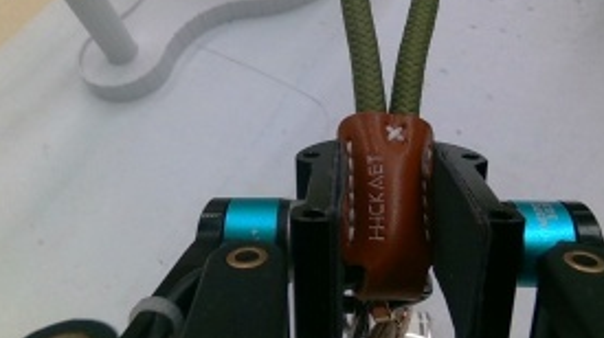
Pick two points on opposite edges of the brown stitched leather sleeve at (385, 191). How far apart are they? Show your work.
Actual size ≈ 3.6 cm
Endpoints: (385, 115), (385, 299)
Apparent size = 299 - 115 = 184 px
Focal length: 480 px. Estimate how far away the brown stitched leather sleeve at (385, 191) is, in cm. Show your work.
Distance = focal length · actual size / apparent size = 480 · 3.6 / 184 = 9.4 cm
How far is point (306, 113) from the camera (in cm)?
28.6
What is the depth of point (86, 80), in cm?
29.4
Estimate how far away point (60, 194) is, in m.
0.271
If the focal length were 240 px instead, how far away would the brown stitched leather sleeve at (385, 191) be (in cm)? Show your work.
Distance = focal length · actual size / apparent size = 240 · 3.6 / 184 = 4.7 cm
